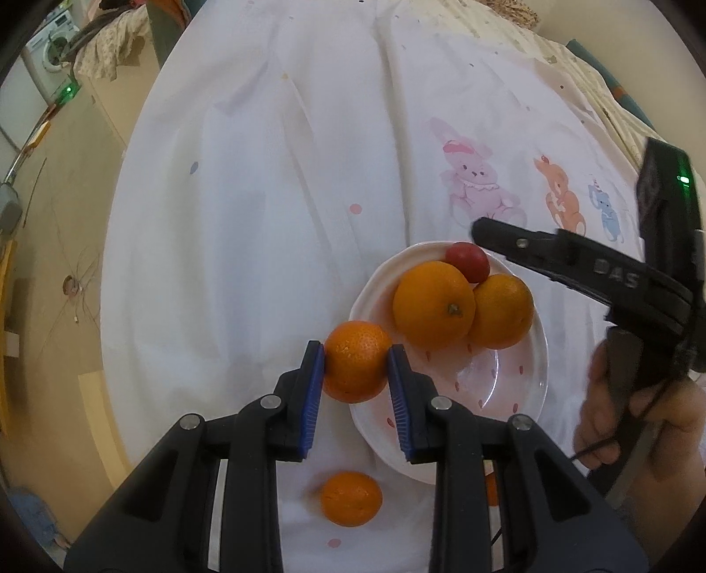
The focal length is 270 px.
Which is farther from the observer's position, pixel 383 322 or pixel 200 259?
pixel 383 322

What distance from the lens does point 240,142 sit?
19.1cm

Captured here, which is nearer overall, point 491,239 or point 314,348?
point 314,348

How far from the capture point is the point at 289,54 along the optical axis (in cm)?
24.5

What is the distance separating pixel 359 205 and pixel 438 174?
3.96 inches

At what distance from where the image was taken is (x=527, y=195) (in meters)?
0.279

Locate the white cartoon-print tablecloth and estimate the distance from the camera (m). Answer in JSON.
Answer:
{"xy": [287, 199], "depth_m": 0.204}

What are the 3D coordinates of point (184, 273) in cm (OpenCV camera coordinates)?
(-11.3, -0.7, 15.6)

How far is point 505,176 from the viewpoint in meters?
0.281

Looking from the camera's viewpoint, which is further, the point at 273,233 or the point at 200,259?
the point at 273,233

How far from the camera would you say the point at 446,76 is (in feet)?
1.034

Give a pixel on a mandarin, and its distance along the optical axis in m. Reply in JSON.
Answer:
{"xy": [356, 368], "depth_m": 0.118}

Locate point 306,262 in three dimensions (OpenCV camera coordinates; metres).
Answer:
(-0.035, -0.015, 0.195)

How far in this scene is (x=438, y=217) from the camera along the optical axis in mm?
241

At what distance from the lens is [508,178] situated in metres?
0.282

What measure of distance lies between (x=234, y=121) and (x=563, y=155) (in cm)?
50.1

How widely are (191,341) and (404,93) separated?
0.340 metres

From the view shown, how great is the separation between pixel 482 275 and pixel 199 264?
8.11 inches

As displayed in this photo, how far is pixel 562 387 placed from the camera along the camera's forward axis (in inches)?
8.49
